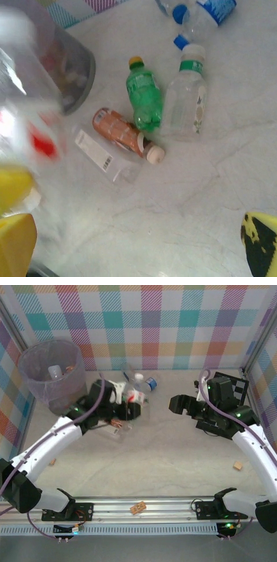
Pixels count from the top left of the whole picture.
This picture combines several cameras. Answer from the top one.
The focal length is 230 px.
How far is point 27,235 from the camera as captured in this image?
86 millimetres

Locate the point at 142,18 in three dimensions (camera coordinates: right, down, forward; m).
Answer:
(0.010, -0.287, 0.539)

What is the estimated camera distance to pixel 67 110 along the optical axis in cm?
61.4

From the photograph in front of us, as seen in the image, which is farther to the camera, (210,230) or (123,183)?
(123,183)

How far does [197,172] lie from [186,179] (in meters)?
0.022

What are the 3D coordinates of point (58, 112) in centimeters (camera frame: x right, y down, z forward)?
(-6.8, -2.2, 19.1)

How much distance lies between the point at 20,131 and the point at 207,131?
0.970ft

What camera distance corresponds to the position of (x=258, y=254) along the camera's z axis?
8.2 cm

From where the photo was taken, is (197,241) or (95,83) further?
(95,83)

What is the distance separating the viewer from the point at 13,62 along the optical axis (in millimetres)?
174

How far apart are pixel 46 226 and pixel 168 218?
369 mm

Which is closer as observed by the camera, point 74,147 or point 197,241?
point 197,241

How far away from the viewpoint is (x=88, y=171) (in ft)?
1.764

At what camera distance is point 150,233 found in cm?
40.4

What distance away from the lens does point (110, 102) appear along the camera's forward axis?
1.779 feet

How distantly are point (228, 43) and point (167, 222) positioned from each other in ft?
1.077

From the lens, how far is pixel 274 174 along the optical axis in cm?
31.3

